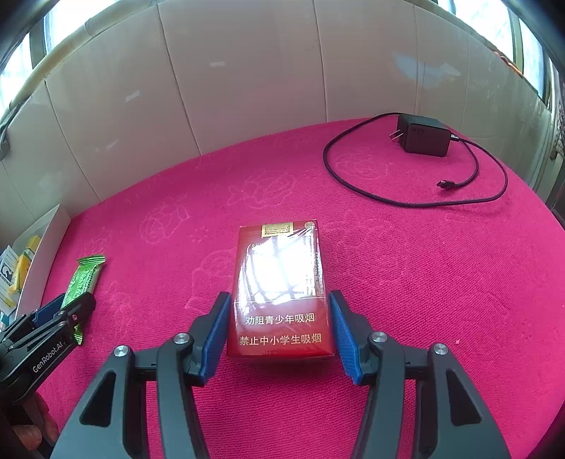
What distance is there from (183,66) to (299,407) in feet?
1.128

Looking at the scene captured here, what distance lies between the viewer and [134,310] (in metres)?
0.137

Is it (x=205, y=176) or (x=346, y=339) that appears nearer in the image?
(x=346, y=339)

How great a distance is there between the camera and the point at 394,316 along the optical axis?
111mm

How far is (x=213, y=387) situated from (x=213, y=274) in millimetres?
79

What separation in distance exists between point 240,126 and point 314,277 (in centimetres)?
25.0

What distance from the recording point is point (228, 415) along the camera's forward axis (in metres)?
0.087

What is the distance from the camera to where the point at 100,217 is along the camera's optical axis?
0.781 ft

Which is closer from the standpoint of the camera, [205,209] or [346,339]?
[346,339]

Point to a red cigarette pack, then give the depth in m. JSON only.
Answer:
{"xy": [279, 282], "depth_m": 0.114}

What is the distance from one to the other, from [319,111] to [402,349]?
1.047 ft

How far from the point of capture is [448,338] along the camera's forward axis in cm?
9.2

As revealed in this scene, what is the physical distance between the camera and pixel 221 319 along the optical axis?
0.311ft

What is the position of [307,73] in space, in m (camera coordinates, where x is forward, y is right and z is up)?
(0.235, 0.038, 0.228)

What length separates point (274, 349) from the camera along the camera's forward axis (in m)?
0.093

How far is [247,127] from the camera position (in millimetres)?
276

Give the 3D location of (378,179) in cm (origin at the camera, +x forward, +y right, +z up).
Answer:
(19.3, 9.7, 5.9)

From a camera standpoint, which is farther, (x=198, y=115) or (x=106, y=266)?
(x=198, y=115)
